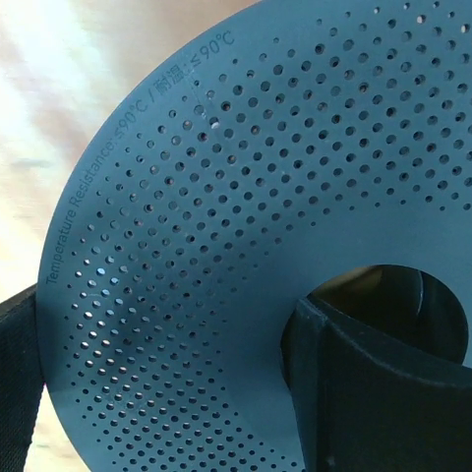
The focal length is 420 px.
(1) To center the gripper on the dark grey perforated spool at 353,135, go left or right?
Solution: right
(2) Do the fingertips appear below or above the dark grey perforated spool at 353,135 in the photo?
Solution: below
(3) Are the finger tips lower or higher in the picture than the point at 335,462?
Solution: higher
